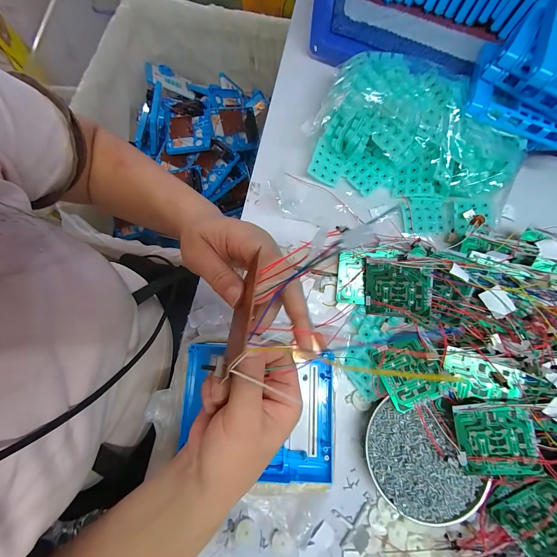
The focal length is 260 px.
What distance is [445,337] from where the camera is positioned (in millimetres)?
306

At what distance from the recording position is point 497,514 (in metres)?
0.271

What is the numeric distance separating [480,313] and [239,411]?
274mm

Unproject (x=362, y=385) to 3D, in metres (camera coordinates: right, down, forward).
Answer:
(0.102, 0.131, 0.315)

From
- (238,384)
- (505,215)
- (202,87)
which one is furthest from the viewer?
(202,87)

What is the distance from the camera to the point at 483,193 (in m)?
0.343

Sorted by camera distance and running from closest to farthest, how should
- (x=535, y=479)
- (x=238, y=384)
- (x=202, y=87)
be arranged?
(x=238, y=384) → (x=535, y=479) → (x=202, y=87)

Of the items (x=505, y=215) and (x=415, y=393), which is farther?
(x=505, y=215)

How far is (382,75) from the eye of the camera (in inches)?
12.79

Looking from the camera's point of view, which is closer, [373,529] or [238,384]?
[238,384]

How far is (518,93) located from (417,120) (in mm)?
120

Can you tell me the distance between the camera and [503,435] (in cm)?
26.8

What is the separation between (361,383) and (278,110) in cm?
42.7

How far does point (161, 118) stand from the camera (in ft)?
2.603

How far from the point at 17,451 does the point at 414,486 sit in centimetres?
35.8

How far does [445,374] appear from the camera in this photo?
0.296 meters

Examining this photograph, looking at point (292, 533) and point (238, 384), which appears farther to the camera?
point (292, 533)

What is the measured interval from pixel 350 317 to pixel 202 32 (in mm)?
1095

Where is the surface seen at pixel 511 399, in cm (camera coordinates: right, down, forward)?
(24.7, 12.8, 27.4)

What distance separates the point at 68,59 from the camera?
1.156 meters

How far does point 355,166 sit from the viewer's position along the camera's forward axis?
1.225 feet

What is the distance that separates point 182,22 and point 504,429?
1.307 metres

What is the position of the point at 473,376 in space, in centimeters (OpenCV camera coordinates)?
(21.7, 11.0, 28.9)
